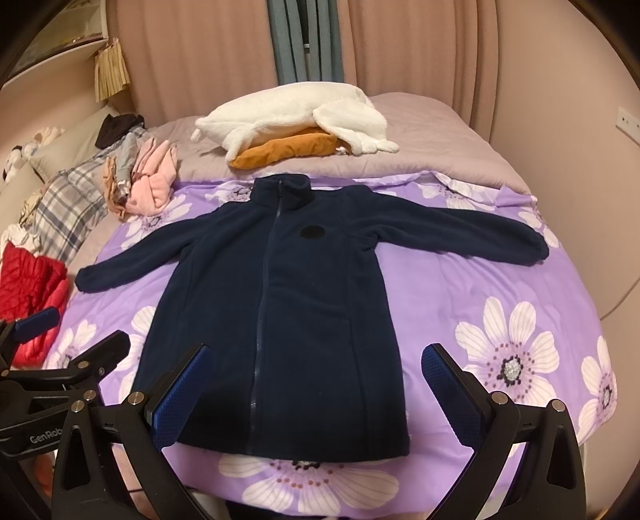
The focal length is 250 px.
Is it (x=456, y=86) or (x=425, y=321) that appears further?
(x=456, y=86)

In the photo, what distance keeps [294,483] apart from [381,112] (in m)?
1.143

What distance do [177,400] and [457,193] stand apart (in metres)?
0.663

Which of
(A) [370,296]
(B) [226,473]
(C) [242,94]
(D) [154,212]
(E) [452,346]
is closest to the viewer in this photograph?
(B) [226,473]

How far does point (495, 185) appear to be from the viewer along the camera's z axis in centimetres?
52.1

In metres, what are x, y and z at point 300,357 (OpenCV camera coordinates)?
(-0.024, 0.111, 0.315)

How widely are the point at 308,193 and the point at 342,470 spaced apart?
20.08 inches

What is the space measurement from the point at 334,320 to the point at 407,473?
234 mm

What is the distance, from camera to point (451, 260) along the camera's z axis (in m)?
0.394

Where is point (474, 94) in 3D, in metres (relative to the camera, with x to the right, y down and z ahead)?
(0.907, -1.043, 0.915)

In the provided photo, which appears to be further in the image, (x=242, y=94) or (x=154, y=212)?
(x=242, y=94)

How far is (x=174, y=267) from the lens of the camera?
47.0cm

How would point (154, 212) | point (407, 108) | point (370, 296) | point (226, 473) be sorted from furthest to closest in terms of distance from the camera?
1. point (407, 108)
2. point (154, 212)
3. point (370, 296)
4. point (226, 473)

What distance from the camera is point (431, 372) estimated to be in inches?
3.82

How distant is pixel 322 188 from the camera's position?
1.944ft

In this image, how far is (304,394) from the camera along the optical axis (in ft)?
0.922

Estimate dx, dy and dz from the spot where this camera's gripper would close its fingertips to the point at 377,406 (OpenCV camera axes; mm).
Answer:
(69, 121, 126)

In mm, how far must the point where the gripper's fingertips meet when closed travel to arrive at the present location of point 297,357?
203

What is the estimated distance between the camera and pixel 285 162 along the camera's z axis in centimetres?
61.3

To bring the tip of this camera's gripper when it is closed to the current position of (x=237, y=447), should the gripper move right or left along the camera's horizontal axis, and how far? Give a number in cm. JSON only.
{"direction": "left", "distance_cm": 10.3}

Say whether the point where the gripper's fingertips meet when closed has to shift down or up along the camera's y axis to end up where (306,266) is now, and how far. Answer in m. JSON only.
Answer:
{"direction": "up", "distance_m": 0.049}

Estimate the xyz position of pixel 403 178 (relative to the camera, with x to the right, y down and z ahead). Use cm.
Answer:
(21.5, -24.2, 56.4)

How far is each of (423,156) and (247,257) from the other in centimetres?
51.1

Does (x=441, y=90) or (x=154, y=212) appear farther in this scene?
(x=441, y=90)

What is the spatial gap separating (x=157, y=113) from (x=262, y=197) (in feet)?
4.616

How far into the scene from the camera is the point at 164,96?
1.014 m

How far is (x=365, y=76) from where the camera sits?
0.970 metres
